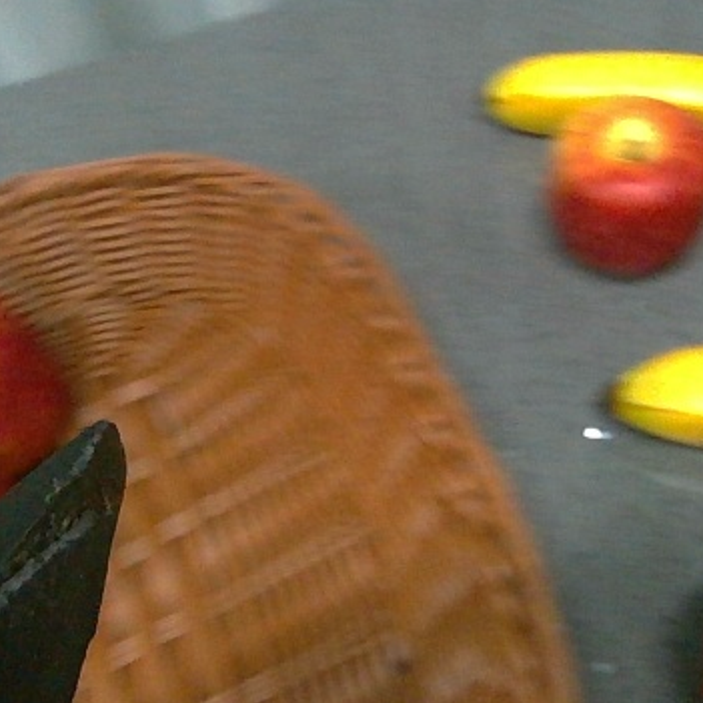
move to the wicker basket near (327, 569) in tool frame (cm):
2.4 left, 15.3 down, 10.4 forward
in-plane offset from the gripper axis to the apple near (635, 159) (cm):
9.3 right, 4.9 down
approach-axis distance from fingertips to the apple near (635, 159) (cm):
21.1
